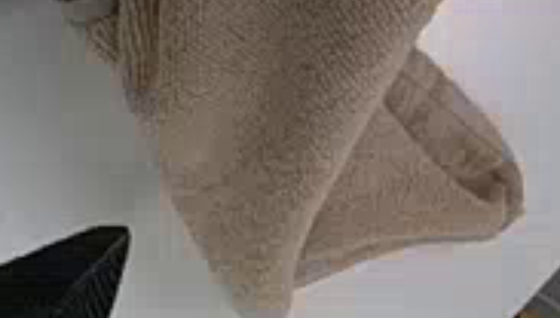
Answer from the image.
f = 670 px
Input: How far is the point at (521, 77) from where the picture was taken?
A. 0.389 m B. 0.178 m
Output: A
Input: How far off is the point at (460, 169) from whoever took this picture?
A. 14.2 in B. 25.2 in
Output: A
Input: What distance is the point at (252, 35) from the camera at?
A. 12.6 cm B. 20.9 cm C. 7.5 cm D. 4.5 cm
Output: B
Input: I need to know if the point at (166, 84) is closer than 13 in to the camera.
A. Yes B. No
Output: A
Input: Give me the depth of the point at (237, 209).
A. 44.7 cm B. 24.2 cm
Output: B
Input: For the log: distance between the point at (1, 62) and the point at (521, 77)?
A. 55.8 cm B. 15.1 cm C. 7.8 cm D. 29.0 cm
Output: D
